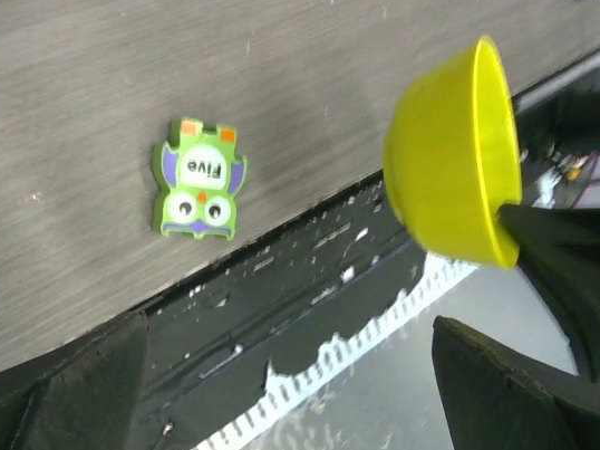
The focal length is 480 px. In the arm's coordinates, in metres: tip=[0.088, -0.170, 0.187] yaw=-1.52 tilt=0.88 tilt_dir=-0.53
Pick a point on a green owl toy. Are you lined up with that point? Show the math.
Green owl toy: at (200, 166)
Going straight down, the gripper lands at: (133, 252)
Error right in the image ≈ 0.036 m
Error up in the image ≈ 0.051 m
Image right, in the arm's axes = (cos(yaw), sin(yaw)) = (cos(-1.52), sin(-1.52)) = (0.051, -0.999)
Image up, in the arm's axes = (-sin(yaw), cos(yaw)) = (0.999, 0.051)
Move = error right · image right + error up · image up = 0.036 · (0.051, -0.999) + 0.051 · (0.999, 0.051) = (0.053, -0.033) m
New position = tip + move = (0.088, -0.170) + (0.053, -0.033) = (0.141, -0.203) m
Distance to move = √(0.053² + (-0.033)²) = 0.062 m
Lined up (within 0.02 m)? 0.062 ≥ 0.02, so no
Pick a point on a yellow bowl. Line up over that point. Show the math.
Yellow bowl: at (448, 152)
Going straight down, the gripper lands at: (133, 252)
Error right in the image ≈ 0.088 m
Error up in the image ≈ 0.055 m
Image right, in the arm's axes = (cos(yaw), sin(yaw)) = (cos(-1.52), sin(-1.52)) = (0.051, -0.999)
Image up, in the arm's axes = (-sin(yaw), cos(yaw)) = (0.999, 0.051)
Move = error right · image right + error up · image up = 0.088 · (0.051, -0.999) + 0.055 · (0.999, 0.051) = (0.059, -0.085) m
New position = tip + move = (0.088, -0.170) + (0.059, -0.085) = (0.147, -0.255) m
Distance to move = √(0.059² + (-0.085)²) = 0.103 m
Lined up before moving (within 0.02 m)? 0.103 ≥ 0.02, so no
